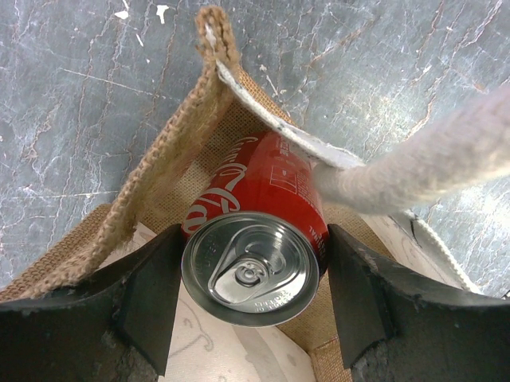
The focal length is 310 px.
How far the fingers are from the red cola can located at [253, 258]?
0.032 metres
